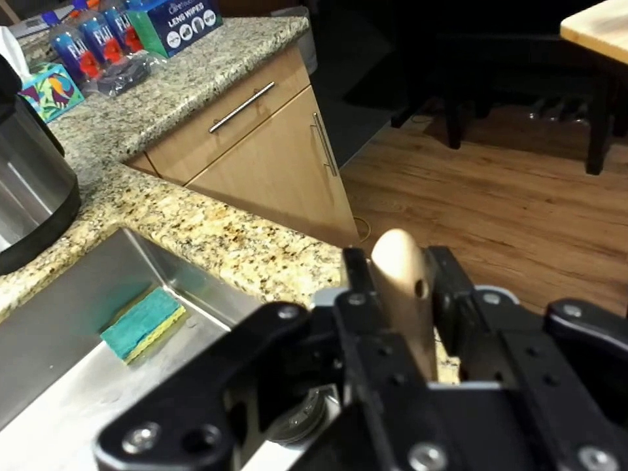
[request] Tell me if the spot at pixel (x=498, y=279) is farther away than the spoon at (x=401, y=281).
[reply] yep
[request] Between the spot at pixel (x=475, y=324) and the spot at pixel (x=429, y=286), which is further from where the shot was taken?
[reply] spot at pixel (x=429, y=286)
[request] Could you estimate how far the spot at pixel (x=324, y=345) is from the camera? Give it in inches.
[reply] 4.9
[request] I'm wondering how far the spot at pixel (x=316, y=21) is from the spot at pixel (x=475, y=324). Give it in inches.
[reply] 141.1
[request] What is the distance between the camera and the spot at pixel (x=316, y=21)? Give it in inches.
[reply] 132.5
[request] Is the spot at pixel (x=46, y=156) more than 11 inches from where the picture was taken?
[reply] yep
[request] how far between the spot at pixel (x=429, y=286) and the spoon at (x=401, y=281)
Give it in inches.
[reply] 0.4
